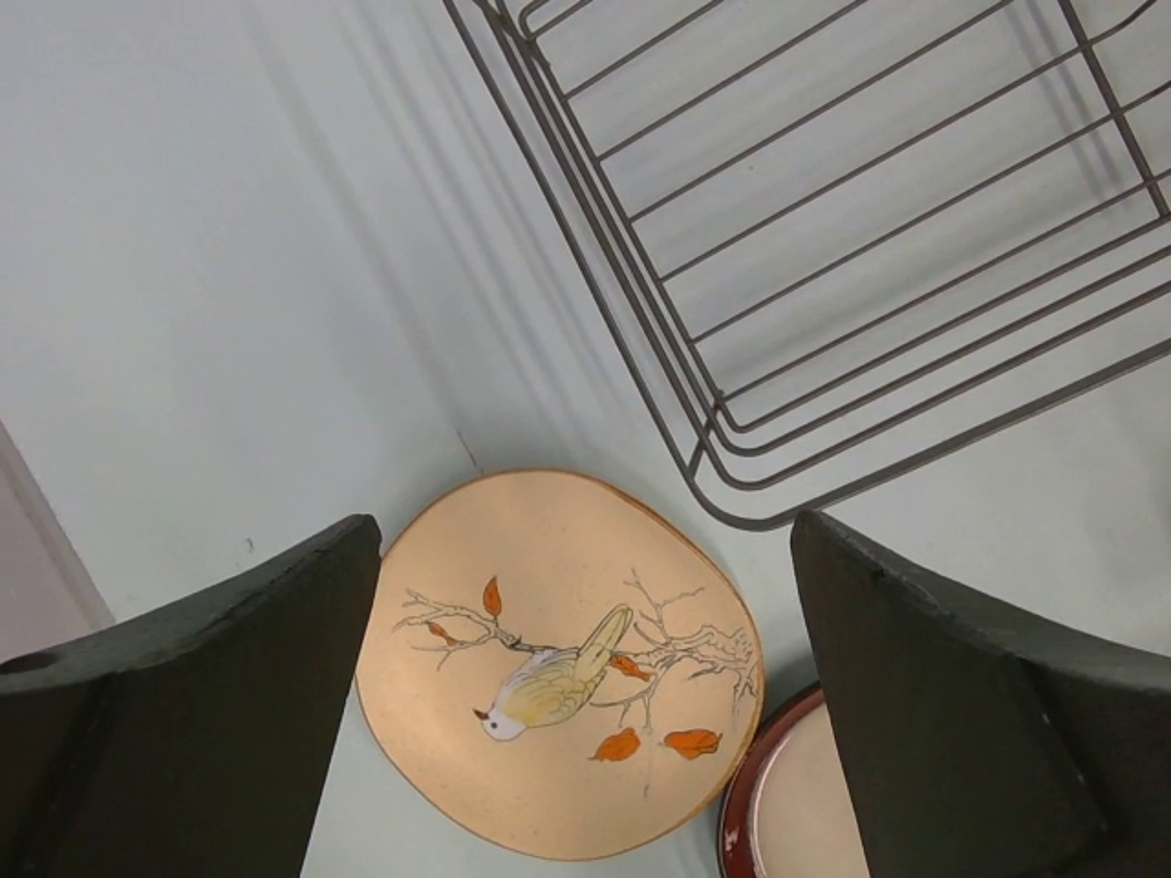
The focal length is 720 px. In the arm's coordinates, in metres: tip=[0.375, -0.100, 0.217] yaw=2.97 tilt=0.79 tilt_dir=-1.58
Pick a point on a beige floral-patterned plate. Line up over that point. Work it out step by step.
Beige floral-patterned plate: pixel (562, 685)
Spot straight below the gripper: (657, 436)
Error right in the image ~ -0.047 m
Error up in the image ~ -0.130 m
Image right, in the arm's axes = (cos(yaw), sin(yaw)) = (cos(2.97), sin(2.97)) = (-0.985, 0.171)
Image up, in the arm's axes = (-sin(yaw), cos(yaw)) = (-0.171, -0.985)
Move = error right * image right + error up * image up = -0.047 * (-0.985, 0.171) + (-0.130) * (-0.171, -0.985) = (0.069, 0.120) m
Target = tip + move = (0.375, -0.100) + (0.069, 0.120) = (0.444, 0.020) m
Length of the move = sqrt(0.069**2 + 0.120**2) = 0.138 m
Lined up to begin with (within 0.02 m)? 0.138 >= 0.02, so no
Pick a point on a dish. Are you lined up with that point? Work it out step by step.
Dish: pixel (787, 814)
Spot straight below the gripper: (657, 436)
Error right in the image ~ 0.067 m
Error up in the image ~ -0.193 m
Image right, in the arm's axes = (cos(yaw), sin(yaw)) = (cos(2.97), sin(2.97)) = (-0.985, 0.171)
Image up, in the arm's axes = (-sin(yaw), cos(yaw)) = (-0.171, -0.985)
Move = error right * image right + error up * image up = 0.067 * (-0.985, 0.171) + (-0.193) * (-0.171, -0.985) = (-0.033, 0.202) m
Target = tip + move = (0.375, -0.100) + (-0.033, 0.202) = (0.342, 0.102) m
Length of the move = sqrt((-0.033)**2 + 0.202**2) = 0.205 m
Lined up (within 0.02 m)? 0.205 >= 0.02, so no
